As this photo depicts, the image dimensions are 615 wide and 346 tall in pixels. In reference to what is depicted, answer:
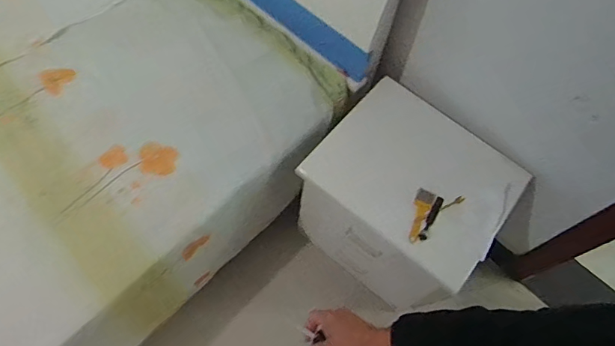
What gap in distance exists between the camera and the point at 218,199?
3.420 ft

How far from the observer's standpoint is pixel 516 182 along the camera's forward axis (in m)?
1.111

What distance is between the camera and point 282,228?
147.7cm

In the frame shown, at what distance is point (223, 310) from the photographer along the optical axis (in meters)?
1.487

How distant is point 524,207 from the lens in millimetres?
1308

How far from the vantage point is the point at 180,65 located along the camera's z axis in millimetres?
1137

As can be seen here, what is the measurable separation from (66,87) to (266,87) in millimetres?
479

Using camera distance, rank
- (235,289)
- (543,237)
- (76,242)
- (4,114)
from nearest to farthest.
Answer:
(76,242) < (4,114) < (543,237) < (235,289)

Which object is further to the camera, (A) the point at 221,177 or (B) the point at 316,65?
(B) the point at 316,65

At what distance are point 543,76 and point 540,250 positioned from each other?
45.9cm

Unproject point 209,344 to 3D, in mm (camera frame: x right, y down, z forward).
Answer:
(-318, 557, 1464)

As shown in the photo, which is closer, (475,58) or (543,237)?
(475,58)

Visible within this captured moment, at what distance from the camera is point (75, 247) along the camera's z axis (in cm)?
92.3

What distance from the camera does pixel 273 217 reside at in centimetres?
145.5

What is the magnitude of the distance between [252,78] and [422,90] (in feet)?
1.754

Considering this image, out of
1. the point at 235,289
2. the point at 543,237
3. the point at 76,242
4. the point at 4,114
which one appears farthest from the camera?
the point at 235,289

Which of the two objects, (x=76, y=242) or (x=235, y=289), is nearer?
(x=76, y=242)

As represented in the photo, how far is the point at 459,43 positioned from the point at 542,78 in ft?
0.754

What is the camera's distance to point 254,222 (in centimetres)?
145.4

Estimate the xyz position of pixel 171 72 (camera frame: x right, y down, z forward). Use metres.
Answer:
(-0.341, -0.252, 1.128)

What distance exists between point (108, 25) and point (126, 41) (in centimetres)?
8.0

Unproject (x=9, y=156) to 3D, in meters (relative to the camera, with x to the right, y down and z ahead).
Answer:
(-0.648, -0.037, 0.977)

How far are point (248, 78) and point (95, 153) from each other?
0.394 metres
